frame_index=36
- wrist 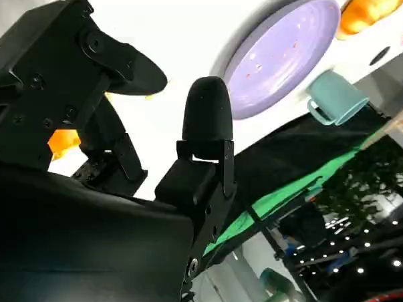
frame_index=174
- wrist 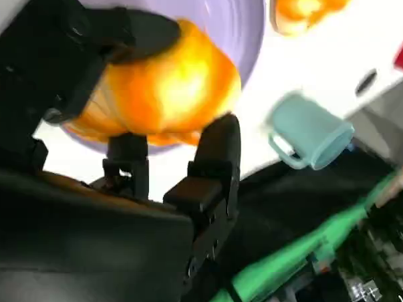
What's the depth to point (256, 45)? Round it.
In camera coordinates, point (256, 45) has a depth of 10 inches.
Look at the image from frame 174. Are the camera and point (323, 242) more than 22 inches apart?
Yep.
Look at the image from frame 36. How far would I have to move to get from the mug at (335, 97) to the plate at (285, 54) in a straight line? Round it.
The actual distance between the mug at (335, 97) and the plate at (285, 54) is close to 8 inches.
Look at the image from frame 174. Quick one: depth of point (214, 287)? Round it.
The scene depth at point (214, 287) is 28 inches.
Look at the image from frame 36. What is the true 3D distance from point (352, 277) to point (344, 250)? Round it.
The direct distance between point (352, 277) and point (344, 250) works out to 20 inches.
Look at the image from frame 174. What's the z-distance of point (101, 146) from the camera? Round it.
Along the camera's viewing axis, point (101, 146) is 9 inches out.
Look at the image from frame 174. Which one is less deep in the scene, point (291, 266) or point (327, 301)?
Of point (291, 266) and point (327, 301), the camera is closer to point (291, 266).
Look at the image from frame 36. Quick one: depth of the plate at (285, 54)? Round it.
The camera sees the plate at (285, 54) at a depth of 15 inches.
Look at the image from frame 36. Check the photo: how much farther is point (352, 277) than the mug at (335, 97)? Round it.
Compared with the mug at (335, 97), point (352, 277) is farther from the lens by 168 inches.
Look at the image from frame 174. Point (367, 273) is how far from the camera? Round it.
As far as I can tell, point (367, 273) is 125 inches from the camera.
